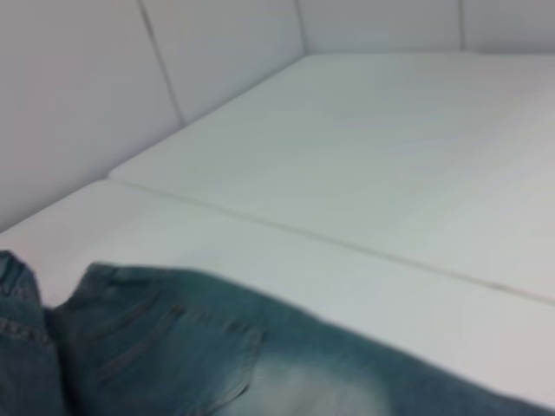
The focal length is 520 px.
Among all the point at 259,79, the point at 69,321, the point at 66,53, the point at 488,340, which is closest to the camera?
the point at 488,340

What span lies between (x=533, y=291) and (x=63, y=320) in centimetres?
45.4

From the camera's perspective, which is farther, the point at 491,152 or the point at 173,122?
the point at 173,122

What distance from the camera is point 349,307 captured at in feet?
1.55

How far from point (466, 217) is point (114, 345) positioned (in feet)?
1.21

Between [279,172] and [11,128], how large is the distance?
15.55 inches

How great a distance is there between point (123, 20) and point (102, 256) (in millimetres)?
401

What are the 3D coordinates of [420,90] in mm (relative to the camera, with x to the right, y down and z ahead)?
(221, -193, 854)

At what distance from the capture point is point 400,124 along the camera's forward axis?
2.528 ft

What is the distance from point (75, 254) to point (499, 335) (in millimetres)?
523

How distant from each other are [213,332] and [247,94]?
26.55 inches

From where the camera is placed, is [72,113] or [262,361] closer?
[262,361]

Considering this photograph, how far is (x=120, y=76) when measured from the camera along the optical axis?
864 mm

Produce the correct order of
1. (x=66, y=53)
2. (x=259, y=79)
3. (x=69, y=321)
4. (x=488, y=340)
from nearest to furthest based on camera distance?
1. (x=488, y=340)
2. (x=69, y=321)
3. (x=66, y=53)
4. (x=259, y=79)

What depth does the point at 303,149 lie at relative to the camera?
784 millimetres

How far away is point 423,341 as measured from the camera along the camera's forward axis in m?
0.42

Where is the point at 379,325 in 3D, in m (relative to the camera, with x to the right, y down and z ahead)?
(0.081, 0.098, 0.444)

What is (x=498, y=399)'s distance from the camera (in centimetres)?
35.4

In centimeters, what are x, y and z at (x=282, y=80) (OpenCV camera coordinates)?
(-0.2, -26.9, 109.1)

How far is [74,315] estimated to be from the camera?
55.8 centimetres

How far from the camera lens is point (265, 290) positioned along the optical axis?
0.52 m

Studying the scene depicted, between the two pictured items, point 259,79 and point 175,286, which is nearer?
point 175,286

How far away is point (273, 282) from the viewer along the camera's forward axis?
532 millimetres
